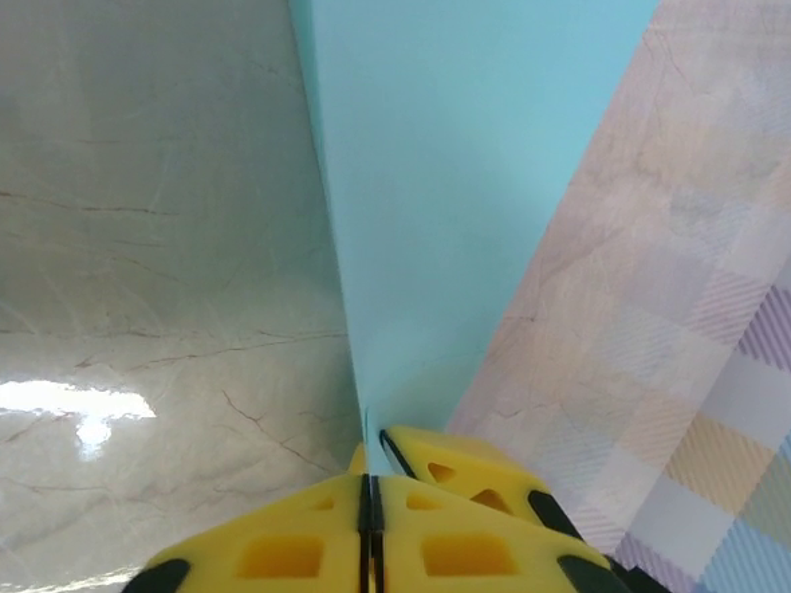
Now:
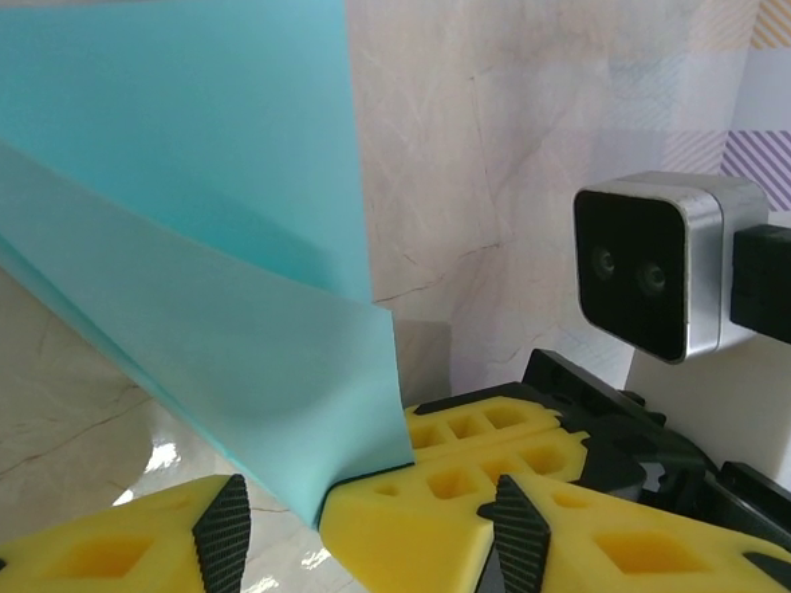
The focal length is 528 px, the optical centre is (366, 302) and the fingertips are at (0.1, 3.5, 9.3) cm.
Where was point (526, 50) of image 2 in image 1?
[604, 176]
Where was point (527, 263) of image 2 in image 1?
[551, 342]
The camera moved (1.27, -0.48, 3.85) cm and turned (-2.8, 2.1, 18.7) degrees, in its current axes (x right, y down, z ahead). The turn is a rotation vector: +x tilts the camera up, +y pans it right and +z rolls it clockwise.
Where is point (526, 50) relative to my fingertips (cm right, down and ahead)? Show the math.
Match in image 1: (604, 176)
Lens distortion: small
Without the rotation = (604, 176) rotated by (2.8, -2.1, -18.7) degrees = (528, 84)
Disparity in y = 84 − 50 = 34 px
Pixels from centre = 84 − 302 = -218 px
Depth = (focal length × move down − pixels from centre × move ahead) / disparity = (528 × (-0.48) − (-218) × 3.85) / 34 = (-253.44 − (-839.3)) / 34 = 585.86 / 34 = 17.2 cm
Right of the camera = (x − centre x) × depth / focal length = (526 − 366) × 17.2 / 528 = 5.2 cm
Down from the camera = (y − centre y) × depth / focal length = (50 − 302) × 17.2 / 528 = -8.2 cm
From the fingertips = (right, down, depth) − fingertips = (5.2, -8.2, 17.2) − (0.1, 3.5, 9.3) = (5.1, -11.7, 7.9) cm
If I closed now, would that point be between the fingertips? no
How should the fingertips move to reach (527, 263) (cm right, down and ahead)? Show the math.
Match in image 1: (551, 342)
Lens distortion: small
Without the rotation = (551, 342) rotated by (2.8, -2.1, -18.7) degrees = (529, 259)
Disparity in y = 259 − 263 = -4 px, too small to triangulate
Depth ≈ 20.9 cm
Right of the camera = (x − centre x) × depth / focal length = (527 − 366) × 20.9 / 528 = 6.4 cm
Down from the camera = (y − centre y) × depth / focal length = (263 − 302) × 20.9 / 528 = -1.5 cm
From the fingertips = (right, down, depth) − fingertips = (6.4, -1.5, 20.9) − (0.1, 3.5, 9.3) = (6.3, -5.0, 11.6) cm
If I closed now, would that point be between the fingertips? no
